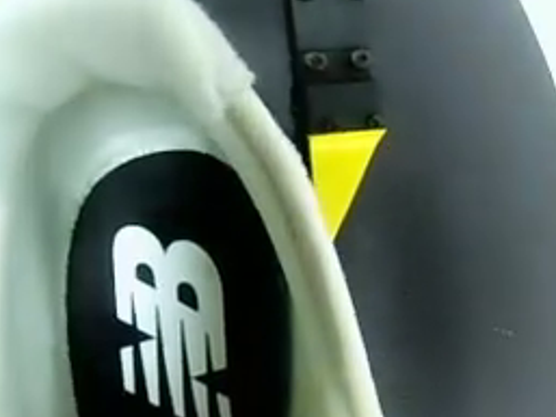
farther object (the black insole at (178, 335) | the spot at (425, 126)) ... spot at (425, 126)
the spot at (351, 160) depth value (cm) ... 12
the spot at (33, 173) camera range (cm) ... 9
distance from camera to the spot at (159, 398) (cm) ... 11
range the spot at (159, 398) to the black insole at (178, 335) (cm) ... 2
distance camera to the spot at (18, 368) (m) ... 0.08
